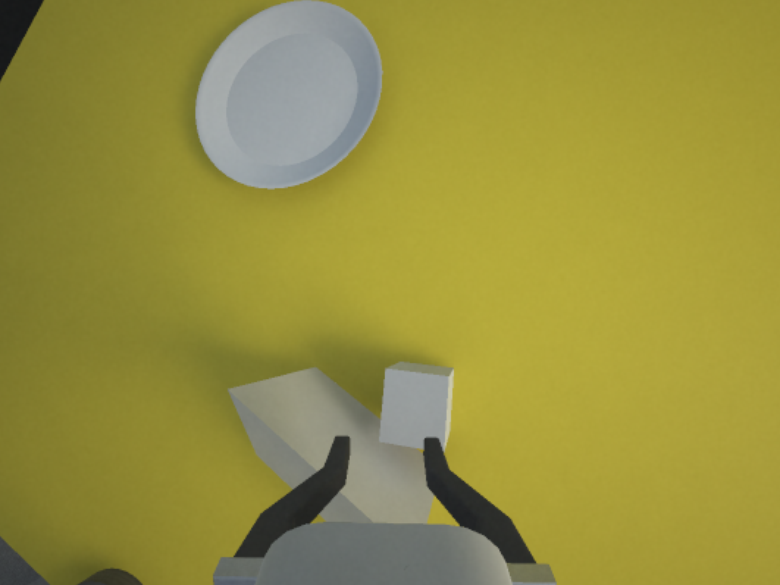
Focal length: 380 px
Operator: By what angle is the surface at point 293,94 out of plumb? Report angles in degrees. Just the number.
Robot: 90
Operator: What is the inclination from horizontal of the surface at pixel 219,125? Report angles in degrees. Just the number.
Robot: 24
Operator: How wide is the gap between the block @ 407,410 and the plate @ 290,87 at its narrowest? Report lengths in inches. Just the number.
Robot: 6.4
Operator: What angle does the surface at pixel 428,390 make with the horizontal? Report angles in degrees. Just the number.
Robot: 0
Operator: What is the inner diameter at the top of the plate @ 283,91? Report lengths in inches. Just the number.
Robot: 6.9
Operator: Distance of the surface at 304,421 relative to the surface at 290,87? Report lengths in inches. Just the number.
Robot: 11.3
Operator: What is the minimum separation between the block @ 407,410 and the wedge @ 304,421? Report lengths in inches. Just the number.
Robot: 0.2
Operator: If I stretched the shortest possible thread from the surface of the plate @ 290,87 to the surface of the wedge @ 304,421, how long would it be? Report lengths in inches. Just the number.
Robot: 5.9
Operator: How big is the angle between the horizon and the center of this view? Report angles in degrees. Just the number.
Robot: 76
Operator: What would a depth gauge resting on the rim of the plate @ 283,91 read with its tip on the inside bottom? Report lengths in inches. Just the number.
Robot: 0.4
